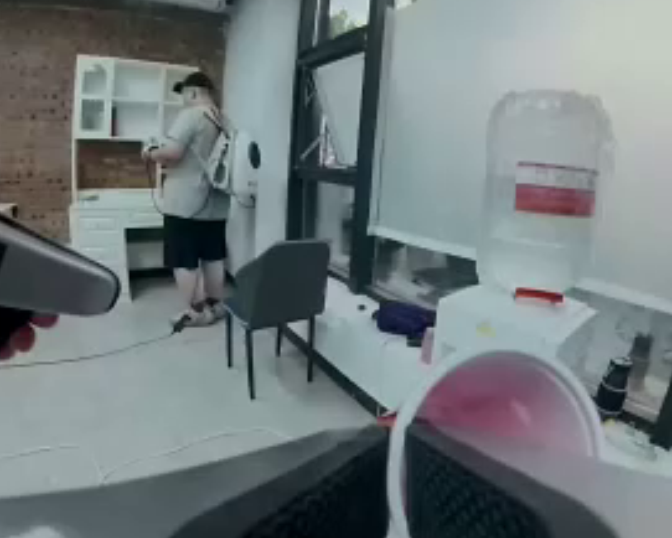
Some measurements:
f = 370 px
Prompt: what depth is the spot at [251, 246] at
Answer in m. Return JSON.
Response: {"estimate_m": 2.88}

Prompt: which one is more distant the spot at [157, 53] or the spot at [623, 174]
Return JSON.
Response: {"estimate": "spot at [157, 53]"}

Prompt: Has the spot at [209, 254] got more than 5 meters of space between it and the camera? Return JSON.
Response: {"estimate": false}

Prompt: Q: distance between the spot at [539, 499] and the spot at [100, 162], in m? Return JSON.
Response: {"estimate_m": 3.55}

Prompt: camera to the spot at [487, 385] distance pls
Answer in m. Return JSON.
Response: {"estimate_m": 0.12}

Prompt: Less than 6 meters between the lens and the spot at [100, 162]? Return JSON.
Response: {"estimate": true}

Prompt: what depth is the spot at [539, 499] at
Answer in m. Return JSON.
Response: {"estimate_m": 0.06}

